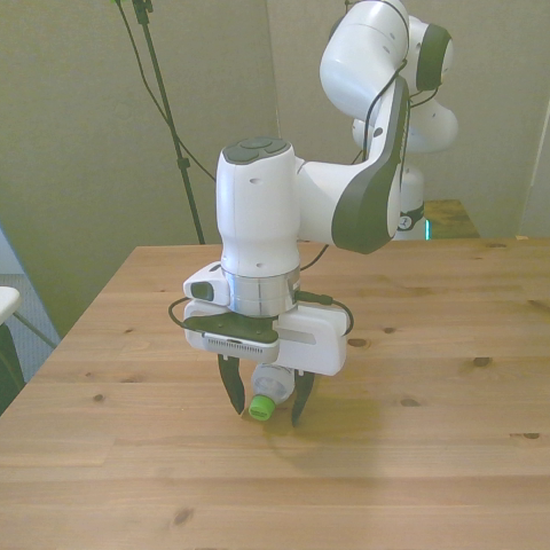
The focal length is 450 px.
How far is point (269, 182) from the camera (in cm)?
42.5
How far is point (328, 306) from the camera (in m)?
0.493
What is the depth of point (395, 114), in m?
0.539
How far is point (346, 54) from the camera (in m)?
0.581
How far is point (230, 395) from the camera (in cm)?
58.2
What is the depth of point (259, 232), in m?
0.440
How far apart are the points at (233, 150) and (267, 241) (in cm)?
9.3
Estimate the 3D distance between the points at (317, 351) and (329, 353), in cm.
1.4
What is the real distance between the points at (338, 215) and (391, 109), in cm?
16.3
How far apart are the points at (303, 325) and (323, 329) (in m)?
0.024
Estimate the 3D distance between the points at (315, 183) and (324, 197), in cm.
2.0
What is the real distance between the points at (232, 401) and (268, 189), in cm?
30.3
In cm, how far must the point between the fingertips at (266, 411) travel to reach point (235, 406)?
4.2
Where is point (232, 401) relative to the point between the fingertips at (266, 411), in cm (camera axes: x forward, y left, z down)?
-0.4, 4.4, -1.5
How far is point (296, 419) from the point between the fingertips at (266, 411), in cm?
4.9
